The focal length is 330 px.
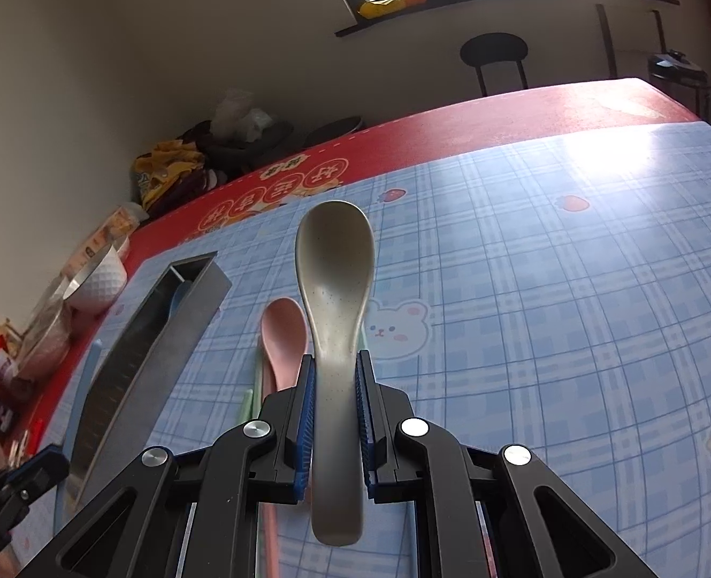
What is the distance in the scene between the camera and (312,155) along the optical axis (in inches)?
21.06

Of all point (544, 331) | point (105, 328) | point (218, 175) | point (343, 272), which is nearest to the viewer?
point (343, 272)

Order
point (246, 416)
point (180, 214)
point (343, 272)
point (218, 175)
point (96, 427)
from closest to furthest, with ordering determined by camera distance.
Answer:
1. point (343, 272)
2. point (246, 416)
3. point (96, 427)
4. point (180, 214)
5. point (218, 175)

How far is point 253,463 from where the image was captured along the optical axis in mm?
69

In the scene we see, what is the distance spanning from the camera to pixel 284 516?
0.148 meters

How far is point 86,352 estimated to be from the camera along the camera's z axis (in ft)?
1.307

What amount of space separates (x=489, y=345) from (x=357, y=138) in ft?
1.456

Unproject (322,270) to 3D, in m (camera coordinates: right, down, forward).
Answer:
(-0.015, -0.008, 0.146)

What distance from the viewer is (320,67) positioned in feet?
3.363

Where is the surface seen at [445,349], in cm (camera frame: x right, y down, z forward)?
(5.3, 3.6, 18.9)

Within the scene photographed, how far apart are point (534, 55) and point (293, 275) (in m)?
1.243

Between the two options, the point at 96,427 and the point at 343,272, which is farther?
the point at 96,427

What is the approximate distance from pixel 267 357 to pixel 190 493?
16.6cm

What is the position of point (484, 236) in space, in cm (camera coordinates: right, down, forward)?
(10.0, -4.0, 24.0)

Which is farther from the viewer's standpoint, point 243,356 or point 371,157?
point 371,157

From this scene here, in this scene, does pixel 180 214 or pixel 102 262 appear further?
pixel 180 214

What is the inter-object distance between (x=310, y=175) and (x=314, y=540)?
0.455 m

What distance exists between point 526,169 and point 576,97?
248mm

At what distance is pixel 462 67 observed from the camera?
3.136 feet

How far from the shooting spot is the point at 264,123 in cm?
99.7

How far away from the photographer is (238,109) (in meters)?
0.976

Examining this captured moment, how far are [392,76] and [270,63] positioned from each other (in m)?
0.465

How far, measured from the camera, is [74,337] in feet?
1.546
